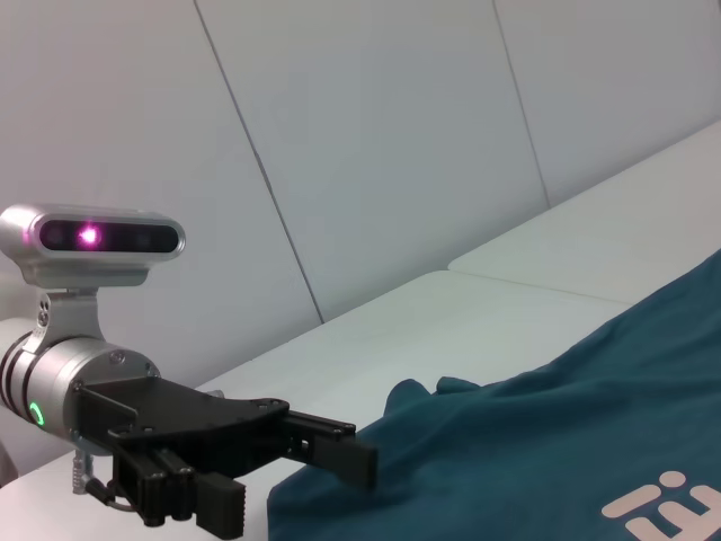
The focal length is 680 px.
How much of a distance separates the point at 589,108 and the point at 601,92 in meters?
0.030

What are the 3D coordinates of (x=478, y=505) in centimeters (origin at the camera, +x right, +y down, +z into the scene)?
(6.8, 14.3, 42.3)

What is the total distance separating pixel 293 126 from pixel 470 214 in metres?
0.291

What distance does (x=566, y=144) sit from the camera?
1034 mm

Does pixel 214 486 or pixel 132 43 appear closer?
pixel 214 486

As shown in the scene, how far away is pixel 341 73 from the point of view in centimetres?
87.6

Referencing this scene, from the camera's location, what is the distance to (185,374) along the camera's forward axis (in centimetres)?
85.6

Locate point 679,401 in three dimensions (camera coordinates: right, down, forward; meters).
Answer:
(0.205, 0.085, 0.451)

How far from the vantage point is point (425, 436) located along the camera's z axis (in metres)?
0.488

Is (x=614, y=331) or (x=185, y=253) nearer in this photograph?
(x=614, y=331)

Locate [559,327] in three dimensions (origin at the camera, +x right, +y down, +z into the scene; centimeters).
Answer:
(17.7, 5.0, 62.9)

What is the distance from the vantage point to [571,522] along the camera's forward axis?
1.268 feet

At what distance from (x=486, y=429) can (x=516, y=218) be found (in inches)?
23.06

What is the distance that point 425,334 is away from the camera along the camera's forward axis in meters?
0.731

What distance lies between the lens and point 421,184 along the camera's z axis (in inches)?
37.36

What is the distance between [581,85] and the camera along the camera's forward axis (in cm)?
102.4

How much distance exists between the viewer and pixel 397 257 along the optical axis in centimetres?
95.3

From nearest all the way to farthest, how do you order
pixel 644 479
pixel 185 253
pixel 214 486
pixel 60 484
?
1. pixel 214 486
2. pixel 644 479
3. pixel 60 484
4. pixel 185 253

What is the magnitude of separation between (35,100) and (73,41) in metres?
0.077

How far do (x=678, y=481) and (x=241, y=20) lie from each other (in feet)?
2.227

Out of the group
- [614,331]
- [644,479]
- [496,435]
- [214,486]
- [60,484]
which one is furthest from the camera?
[60,484]

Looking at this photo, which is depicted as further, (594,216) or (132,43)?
(594,216)

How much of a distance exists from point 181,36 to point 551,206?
1.903 feet
